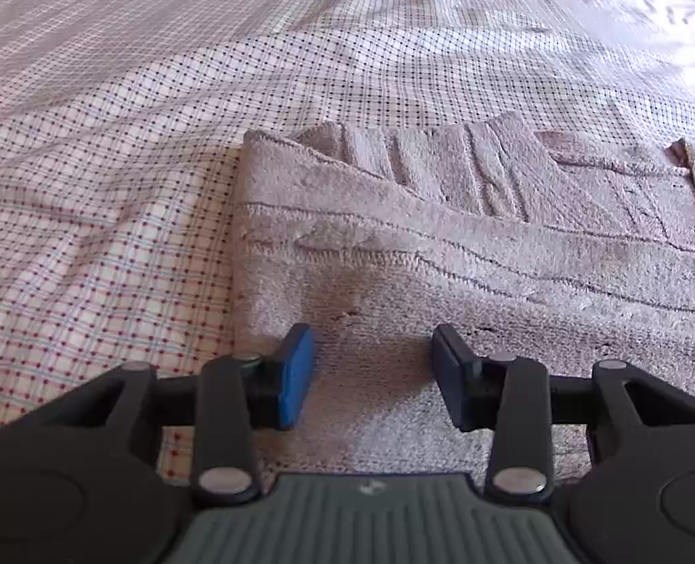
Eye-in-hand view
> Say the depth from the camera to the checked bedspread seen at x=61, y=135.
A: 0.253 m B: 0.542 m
A
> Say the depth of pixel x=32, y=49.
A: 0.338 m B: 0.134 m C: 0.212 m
A
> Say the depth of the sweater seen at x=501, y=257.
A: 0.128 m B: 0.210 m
B
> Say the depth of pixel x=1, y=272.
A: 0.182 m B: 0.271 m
A
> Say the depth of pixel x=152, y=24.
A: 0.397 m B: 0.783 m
A
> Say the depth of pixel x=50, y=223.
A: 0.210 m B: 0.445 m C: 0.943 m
A
